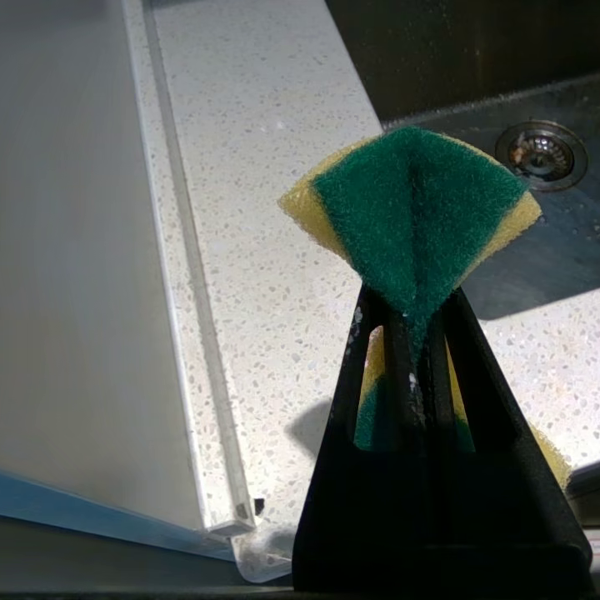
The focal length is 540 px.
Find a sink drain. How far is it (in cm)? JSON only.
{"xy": [540, 151], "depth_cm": 70.4}
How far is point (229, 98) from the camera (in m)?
0.447
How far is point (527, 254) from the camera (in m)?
0.627
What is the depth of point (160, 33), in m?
0.486
